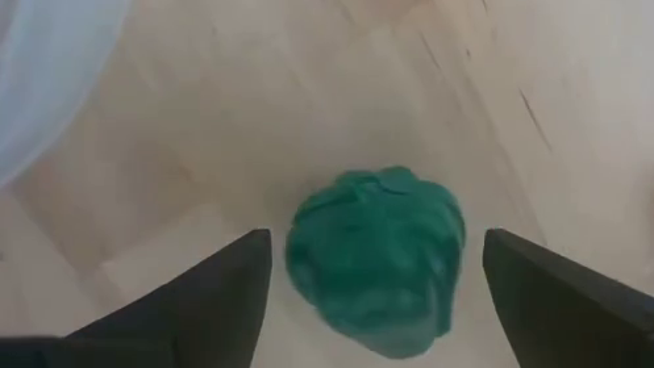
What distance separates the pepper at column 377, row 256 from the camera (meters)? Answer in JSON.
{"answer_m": 0.100}
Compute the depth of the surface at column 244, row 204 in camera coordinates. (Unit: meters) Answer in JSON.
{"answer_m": 0.133}
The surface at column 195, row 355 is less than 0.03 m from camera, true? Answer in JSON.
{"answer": false}
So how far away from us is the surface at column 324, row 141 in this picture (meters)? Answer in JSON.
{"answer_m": 0.132}
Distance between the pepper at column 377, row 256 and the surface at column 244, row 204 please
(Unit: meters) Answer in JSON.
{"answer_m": 0.051}
